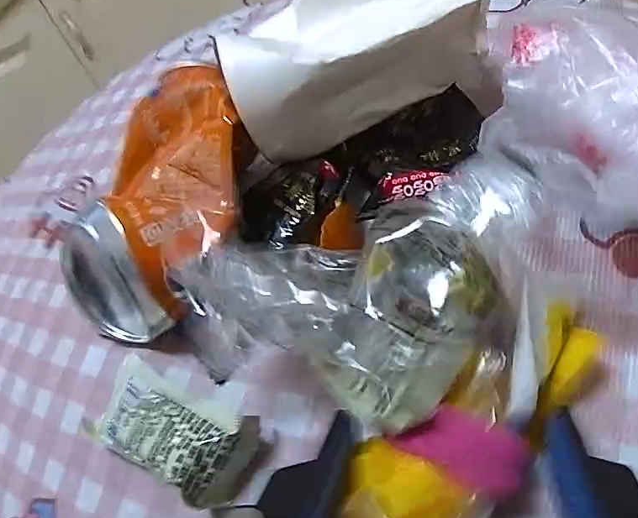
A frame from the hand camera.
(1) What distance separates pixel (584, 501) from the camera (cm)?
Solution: Around 7.4 centimeters.
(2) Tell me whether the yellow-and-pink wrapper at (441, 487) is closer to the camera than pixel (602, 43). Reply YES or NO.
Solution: YES.
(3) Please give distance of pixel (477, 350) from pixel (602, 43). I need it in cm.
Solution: Around 9.1 centimeters.
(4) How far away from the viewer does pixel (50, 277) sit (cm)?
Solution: Around 24.2 centimeters.
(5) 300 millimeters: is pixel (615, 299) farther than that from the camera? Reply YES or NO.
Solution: NO.
